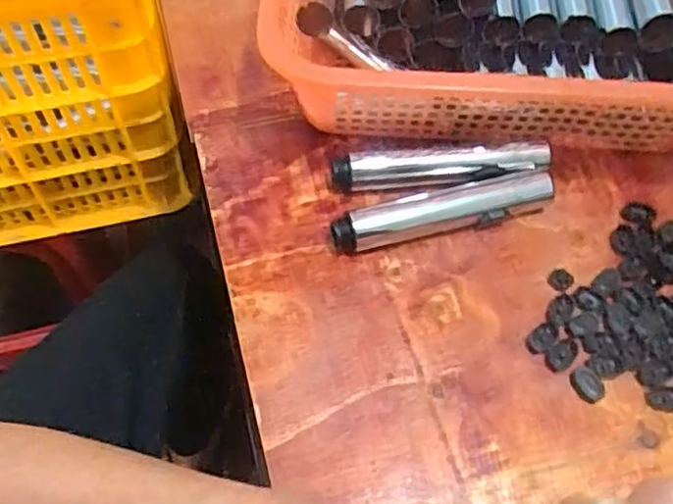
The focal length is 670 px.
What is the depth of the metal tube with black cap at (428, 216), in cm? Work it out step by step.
Edges: (331, 237), (554, 185)
Actual size: about 15.4 cm
Size in the image = sqrt((554 - 331)^2 + (237 - 185)^2) = 229 px
Depth = focal length * actual size / size in the image = 670 * 15.4 / 229 = 45.1 cm
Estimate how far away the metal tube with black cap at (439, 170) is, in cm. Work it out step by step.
Edges: (330, 174), (550, 160)
Actual size: about 15.4 cm
Size in the image = sqrt((550 - 330)^2 + (174 - 160)^2) = 220 px
Depth = focal length * actual size / size in the image = 670 * 15.4 / 220 = 46.9 cm
